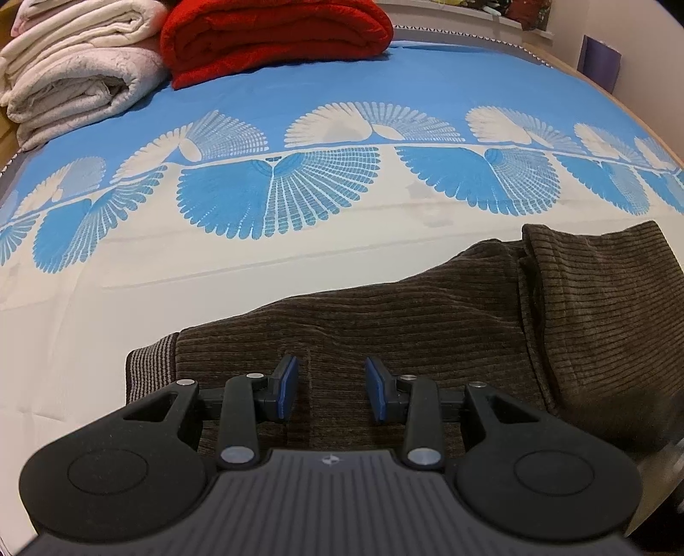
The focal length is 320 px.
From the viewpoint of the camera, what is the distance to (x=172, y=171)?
0.411 meters

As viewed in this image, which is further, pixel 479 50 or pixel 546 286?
pixel 479 50

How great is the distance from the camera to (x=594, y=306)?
7.95 inches

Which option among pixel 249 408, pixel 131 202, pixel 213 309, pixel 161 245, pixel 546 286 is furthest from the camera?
pixel 131 202

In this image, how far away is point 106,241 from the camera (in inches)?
13.21

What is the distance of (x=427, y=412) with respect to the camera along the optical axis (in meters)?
0.079

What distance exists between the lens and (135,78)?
543 mm

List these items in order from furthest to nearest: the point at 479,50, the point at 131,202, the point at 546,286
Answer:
the point at 479,50 → the point at 131,202 → the point at 546,286

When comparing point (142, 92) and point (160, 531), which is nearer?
point (160, 531)

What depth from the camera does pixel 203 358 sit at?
7.24 inches

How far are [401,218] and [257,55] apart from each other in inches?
25.19

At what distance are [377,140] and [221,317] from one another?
340 mm

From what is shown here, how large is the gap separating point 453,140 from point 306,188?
10.29 inches

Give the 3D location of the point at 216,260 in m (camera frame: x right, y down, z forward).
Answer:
(-0.121, -0.026, 0.312)

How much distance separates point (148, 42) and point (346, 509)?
98.4cm

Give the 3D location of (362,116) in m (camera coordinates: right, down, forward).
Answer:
(0.049, -0.288, 0.487)

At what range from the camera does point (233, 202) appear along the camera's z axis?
1.193 feet

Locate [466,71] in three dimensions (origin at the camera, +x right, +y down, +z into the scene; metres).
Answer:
(0.364, -0.588, 0.672)

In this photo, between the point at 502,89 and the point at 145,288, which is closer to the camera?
the point at 145,288

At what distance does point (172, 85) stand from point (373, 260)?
2.509 ft

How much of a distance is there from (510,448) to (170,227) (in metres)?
0.385

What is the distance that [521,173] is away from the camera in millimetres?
401

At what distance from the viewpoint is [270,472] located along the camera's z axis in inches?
2.15
